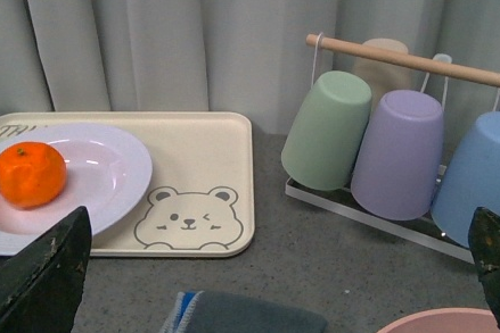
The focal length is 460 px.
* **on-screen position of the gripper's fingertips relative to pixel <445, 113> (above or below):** below
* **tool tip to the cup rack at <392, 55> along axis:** 37.1 cm
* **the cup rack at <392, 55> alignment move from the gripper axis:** right 15.9 cm, down 11.3 cm
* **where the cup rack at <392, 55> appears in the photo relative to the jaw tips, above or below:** above
